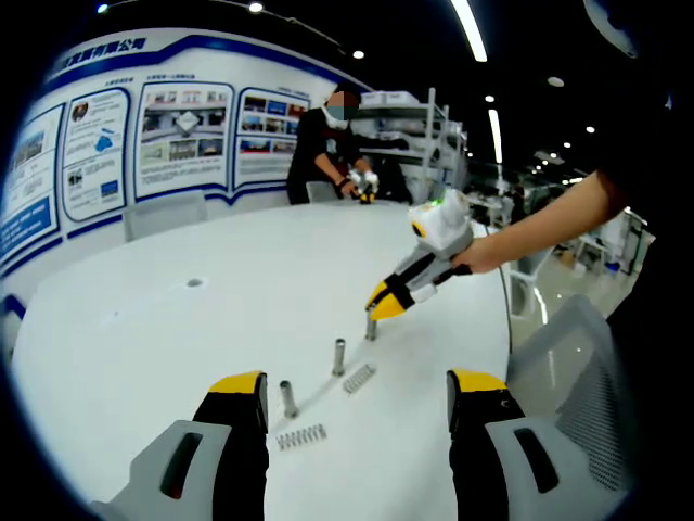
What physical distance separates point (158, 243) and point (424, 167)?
223.3 cm

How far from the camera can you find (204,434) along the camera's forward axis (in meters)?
0.047

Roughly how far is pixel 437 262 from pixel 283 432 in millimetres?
281

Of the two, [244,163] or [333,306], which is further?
[244,163]

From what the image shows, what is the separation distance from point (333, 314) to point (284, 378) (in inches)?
6.36

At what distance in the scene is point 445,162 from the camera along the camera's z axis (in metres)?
2.909

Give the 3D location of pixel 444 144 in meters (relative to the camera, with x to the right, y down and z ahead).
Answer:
(1.213, -1.619, 2.601)

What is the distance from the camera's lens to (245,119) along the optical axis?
5.864 ft

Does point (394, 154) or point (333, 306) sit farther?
point (394, 154)

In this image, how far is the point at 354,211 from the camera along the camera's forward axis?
131.3 centimetres

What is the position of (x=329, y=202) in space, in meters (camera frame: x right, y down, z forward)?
(-0.164, -0.432, 1.516)

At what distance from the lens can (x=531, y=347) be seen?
0.274 meters

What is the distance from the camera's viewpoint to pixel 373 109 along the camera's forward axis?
7.437 ft

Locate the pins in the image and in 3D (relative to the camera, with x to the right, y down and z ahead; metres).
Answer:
[288, 398], at (-0.064, 0.132, 0.195)

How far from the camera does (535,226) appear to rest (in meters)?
0.240

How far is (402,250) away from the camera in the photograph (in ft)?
2.464

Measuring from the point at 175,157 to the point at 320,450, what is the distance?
2.239 meters

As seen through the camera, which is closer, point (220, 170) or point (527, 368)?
point (527, 368)
